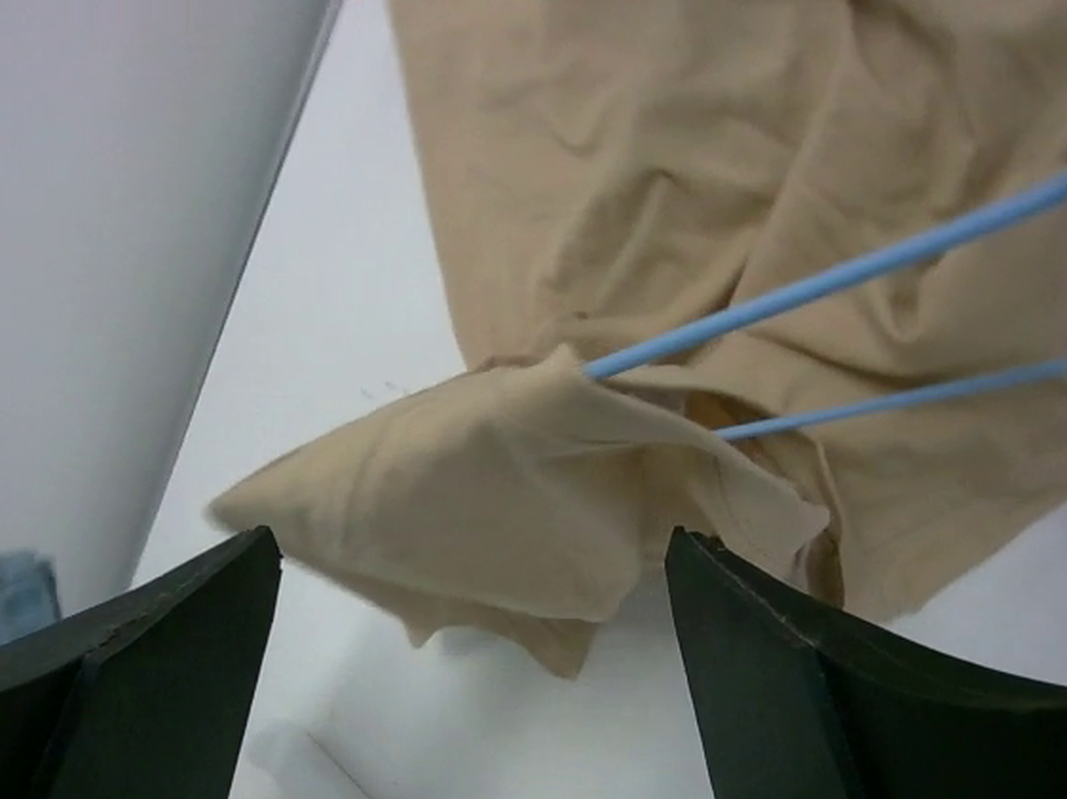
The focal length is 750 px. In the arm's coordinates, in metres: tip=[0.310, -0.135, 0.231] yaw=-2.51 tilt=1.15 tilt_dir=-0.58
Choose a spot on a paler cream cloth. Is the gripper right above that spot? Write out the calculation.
Paler cream cloth: pixel (638, 166)
Going straight down, the gripper lands at: (798, 558)
Error right in the image ≈ -0.056 m
Error up in the image ≈ 0.190 m
Image right, in the arm's axes = (cos(yaw), sin(yaw)) = (cos(-2.51), sin(-2.51)) = (-0.807, -0.590)
Image up, in the arm's axes = (-sin(yaw), cos(yaw)) = (0.590, -0.807)
Move = error right × image right + error up × image up = -0.056 × (-0.807, -0.590) + 0.190 × (0.590, -0.807) = (0.157, -0.120) m
New position = tip + move = (0.310, -0.135) + (0.157, -0.120) = (0.467, -0.255) m
Distance to move = √(0.157² + (-0.120)²) = 0.198 m
Lined up (within 0.02 m)? 0.198 ≥ 0.02, so no
